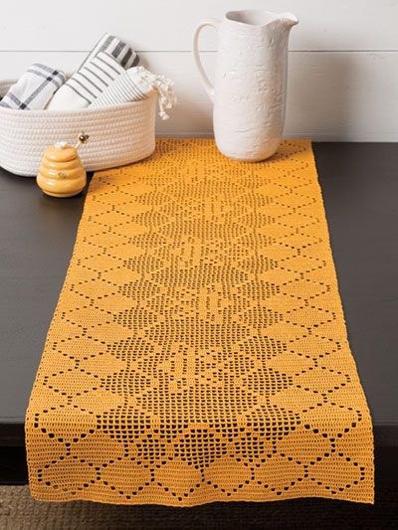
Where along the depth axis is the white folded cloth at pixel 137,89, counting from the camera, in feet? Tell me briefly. I'd say 7.6 feet.
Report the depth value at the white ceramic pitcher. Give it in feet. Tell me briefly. About 7.6 feet.
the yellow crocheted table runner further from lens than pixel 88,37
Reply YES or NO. NO
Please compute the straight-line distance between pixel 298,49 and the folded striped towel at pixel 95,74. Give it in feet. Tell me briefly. 1.2 feet
